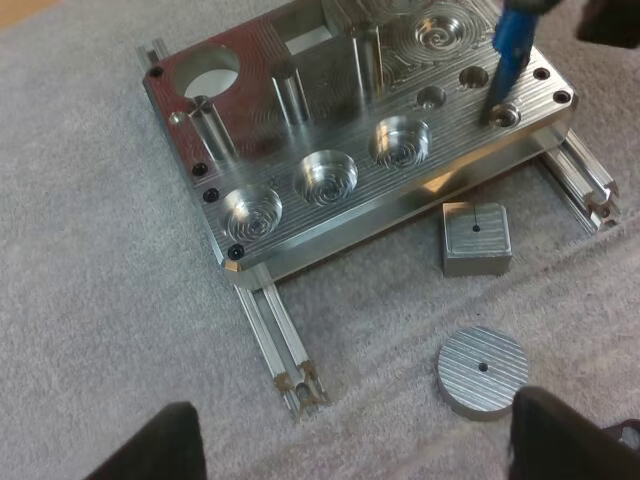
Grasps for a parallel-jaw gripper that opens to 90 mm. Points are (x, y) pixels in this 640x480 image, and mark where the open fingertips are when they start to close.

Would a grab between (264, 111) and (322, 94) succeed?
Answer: Yes

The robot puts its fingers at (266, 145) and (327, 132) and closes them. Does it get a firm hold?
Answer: No

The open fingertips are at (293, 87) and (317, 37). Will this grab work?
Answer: No

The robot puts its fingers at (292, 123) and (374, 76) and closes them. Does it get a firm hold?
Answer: No

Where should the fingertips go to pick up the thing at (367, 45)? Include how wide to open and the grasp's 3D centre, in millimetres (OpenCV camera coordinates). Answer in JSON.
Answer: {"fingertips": [[337, 70], [398, 61]], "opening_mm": 39, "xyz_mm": [23, -119, 394]}

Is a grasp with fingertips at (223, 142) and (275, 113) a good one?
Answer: No

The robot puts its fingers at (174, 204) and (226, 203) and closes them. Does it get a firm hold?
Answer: No

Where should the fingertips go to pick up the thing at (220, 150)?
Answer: [[188, 149], [242, 123]]

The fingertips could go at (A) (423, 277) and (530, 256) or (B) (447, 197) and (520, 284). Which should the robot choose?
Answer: A

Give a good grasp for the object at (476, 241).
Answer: [[421, 262], [522, 225]]

